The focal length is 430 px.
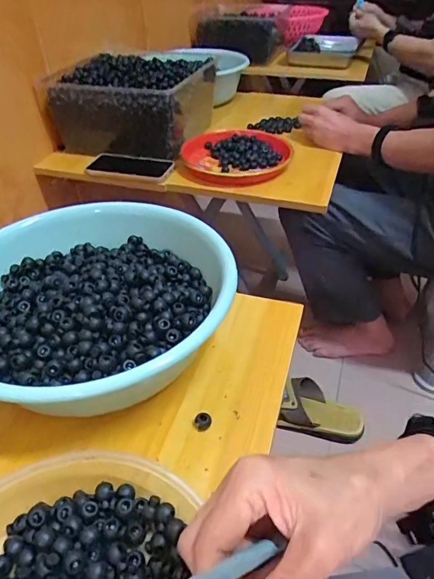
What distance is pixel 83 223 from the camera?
1.789ft

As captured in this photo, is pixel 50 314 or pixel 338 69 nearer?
pixel 50 314

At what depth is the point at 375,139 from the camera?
83.1 cm

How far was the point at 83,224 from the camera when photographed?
54.6 centimetres

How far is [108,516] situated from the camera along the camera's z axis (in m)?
0.334

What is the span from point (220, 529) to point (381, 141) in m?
0.804

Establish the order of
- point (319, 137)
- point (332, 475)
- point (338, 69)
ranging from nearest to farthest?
point (332, 475)
point (319, 137)
point (338, 69)

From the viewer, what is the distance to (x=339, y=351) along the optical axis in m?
1.095

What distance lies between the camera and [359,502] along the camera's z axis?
21.7cm

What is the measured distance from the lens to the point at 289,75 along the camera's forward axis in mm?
1286

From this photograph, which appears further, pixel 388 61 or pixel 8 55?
pixel 388 61

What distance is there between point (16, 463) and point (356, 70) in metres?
1.343

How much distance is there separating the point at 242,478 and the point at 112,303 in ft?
0.854

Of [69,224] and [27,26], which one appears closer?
[69,224]

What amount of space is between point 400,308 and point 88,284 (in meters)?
0.924

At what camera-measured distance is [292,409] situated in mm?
931

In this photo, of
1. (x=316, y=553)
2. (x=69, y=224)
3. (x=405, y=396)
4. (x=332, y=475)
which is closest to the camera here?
(x=316, y=553)

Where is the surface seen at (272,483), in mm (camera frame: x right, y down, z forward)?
(28, 98, 219)

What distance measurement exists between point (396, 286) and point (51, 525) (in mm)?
977

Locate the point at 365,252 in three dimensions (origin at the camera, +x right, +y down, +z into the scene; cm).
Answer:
(29.7, -7.3, 86.8)

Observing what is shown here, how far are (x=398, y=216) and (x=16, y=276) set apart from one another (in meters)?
0.666

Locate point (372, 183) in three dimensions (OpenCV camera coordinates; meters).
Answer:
(0.327, -0.222, 0.909)

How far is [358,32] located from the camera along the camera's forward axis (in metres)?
1.197
